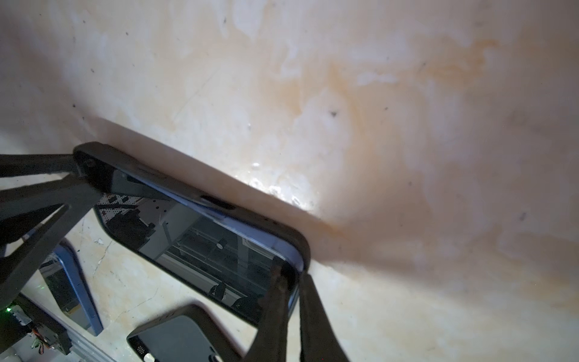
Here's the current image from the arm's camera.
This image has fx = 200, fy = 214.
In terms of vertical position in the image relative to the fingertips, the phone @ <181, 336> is further down.
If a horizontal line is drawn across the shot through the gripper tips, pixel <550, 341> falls below it.
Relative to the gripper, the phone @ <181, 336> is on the left.
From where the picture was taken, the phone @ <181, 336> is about 0.18 m away.
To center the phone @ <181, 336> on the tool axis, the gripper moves 0.10 m left and 0.11 m down.
